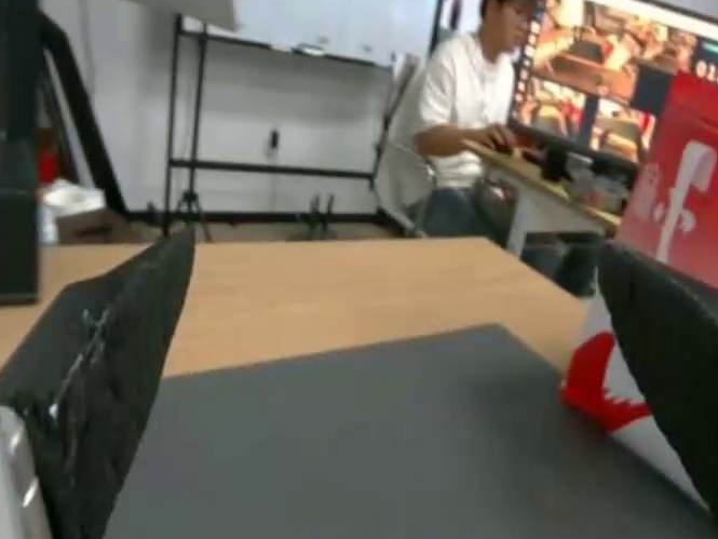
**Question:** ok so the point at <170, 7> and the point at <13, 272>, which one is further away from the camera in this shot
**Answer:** The point at <170, 7> is more distant.

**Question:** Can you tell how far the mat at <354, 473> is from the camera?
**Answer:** Approximately 44.0 cm.

